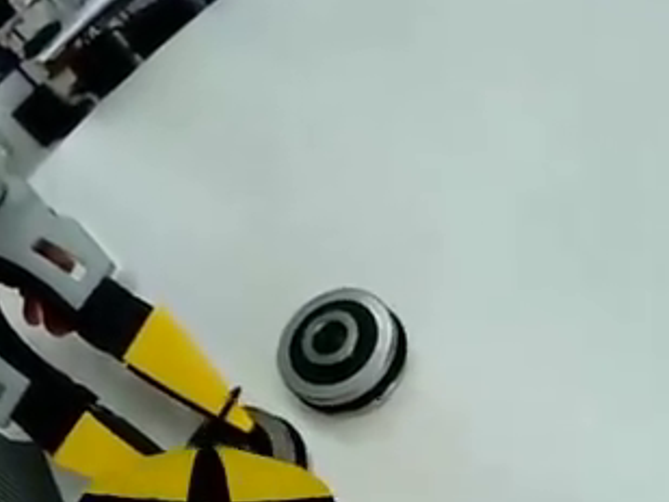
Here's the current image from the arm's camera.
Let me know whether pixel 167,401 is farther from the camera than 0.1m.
yes
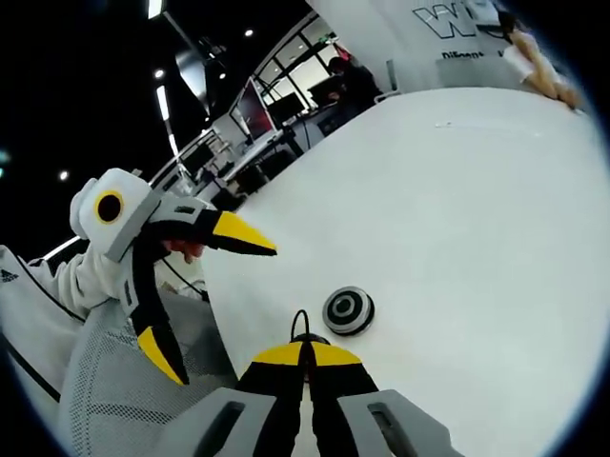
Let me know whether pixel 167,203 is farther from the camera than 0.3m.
no
